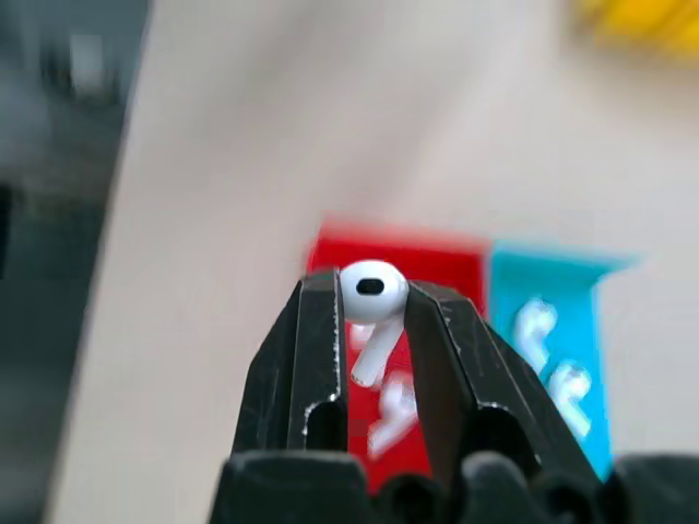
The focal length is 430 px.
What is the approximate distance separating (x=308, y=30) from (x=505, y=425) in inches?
9.43

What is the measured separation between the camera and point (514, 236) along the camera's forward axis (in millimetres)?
217

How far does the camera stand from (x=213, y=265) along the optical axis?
19.9 cm

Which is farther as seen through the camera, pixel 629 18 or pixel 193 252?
pixel 629 18

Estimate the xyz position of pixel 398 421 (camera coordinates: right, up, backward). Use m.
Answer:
(0.024, -0.069, -0.186)

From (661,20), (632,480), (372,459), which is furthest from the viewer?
(661,20)

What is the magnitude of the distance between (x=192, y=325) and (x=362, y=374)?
106 mm

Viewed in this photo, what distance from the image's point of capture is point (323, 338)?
0.224 ft

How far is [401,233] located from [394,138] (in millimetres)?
53

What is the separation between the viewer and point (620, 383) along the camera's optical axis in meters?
0.202

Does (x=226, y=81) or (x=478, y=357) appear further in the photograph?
(x=226, y=81)

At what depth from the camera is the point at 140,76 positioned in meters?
0.223

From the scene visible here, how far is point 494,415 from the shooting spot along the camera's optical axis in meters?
0.061

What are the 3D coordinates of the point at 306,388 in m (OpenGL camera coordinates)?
(-0.005, -0.018, -0.060)

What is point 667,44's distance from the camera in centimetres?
26.1

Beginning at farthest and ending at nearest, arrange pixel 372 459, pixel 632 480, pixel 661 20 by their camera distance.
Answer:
1. pixel 661 20
2. pixel 372 459
3. pixel 632 480

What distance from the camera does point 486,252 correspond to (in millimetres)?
200

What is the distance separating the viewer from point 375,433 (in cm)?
18.5

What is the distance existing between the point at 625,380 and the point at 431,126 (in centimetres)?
15.9

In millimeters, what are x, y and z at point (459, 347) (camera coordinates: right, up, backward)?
(18, -14, -68)

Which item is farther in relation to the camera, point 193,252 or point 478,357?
point 193,252

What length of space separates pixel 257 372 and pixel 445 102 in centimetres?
21.3

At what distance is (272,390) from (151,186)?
0.576 ft
